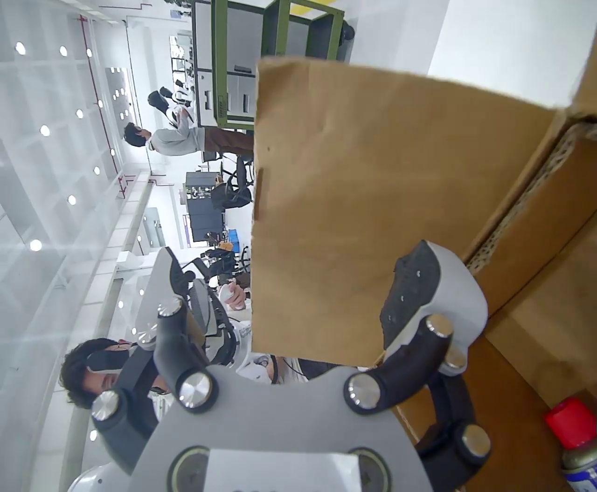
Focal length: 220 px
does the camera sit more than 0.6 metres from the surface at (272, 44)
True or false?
true
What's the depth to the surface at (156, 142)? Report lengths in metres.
2.19 metres
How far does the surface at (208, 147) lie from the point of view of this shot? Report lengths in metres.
2.52 metres
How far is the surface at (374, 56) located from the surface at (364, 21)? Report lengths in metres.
0.22 metres
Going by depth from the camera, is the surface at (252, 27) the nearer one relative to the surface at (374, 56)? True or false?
false
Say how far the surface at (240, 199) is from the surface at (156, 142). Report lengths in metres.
1.09 metres
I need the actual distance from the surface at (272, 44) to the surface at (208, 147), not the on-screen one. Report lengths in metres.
1.59 metres
